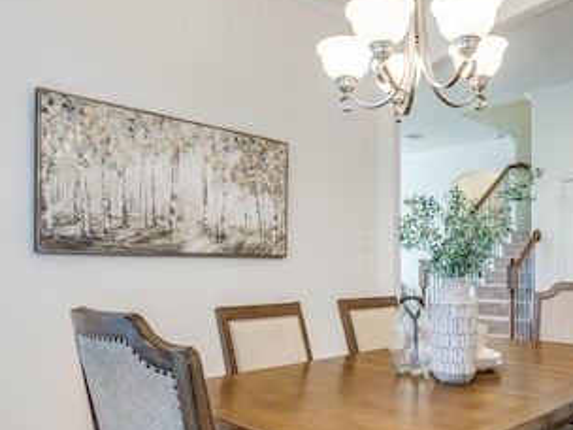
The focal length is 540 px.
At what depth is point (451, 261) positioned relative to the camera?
1575 mm

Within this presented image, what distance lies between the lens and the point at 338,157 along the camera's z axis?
3787 mm

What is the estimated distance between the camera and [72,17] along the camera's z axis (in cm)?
277

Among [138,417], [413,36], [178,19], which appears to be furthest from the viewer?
[178,19]

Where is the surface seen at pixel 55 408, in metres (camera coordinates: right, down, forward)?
(-1.04, 0.90, 2.54)

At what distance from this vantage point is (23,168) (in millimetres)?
2538

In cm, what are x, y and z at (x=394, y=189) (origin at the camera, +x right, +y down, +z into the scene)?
(83, -18, 399)

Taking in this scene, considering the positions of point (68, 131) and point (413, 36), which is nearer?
point (413, 36)

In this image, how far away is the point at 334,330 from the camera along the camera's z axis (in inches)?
142

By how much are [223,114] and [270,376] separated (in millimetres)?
1818

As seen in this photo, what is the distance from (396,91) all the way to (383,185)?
6.20 ft

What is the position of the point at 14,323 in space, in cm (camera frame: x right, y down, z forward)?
(-115, 48, 246)

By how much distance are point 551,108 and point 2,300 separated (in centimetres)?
508

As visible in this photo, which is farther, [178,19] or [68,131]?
[178,19]

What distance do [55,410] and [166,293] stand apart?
74cm

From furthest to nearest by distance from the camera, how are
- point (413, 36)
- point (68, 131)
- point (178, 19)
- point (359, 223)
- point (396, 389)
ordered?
point (359, 223)
point (178, 19)
point (68, 131)
point (413, 36)
point (396, 389)

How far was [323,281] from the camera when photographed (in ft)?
11.8

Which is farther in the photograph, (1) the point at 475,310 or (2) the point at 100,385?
(1) the point at 475,310

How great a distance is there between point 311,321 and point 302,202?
0.79 meters

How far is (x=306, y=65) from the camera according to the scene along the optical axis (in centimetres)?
369

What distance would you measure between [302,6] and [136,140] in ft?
5.23

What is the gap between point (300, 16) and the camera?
3706 millimetres

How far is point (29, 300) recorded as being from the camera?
2503mm
